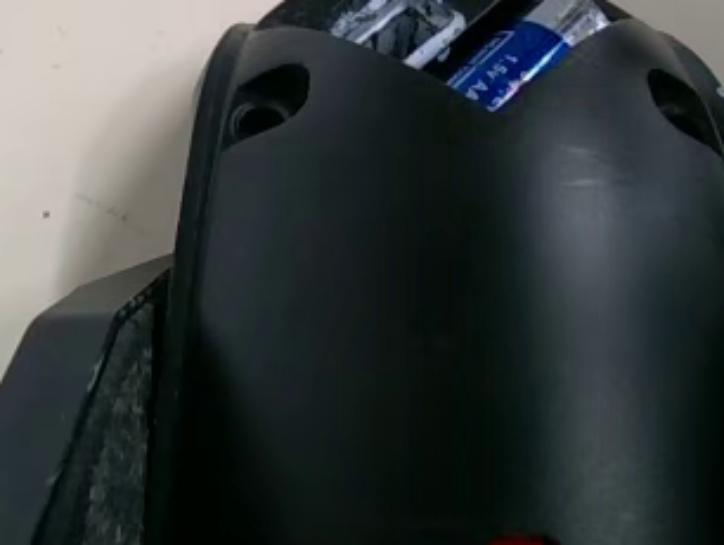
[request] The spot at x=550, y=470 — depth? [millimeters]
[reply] ~75 mm
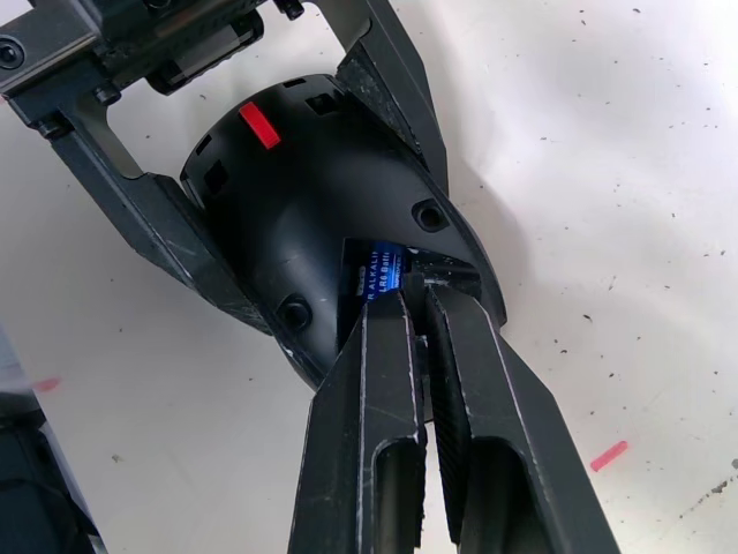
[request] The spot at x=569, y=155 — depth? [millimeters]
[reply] ~153 mm
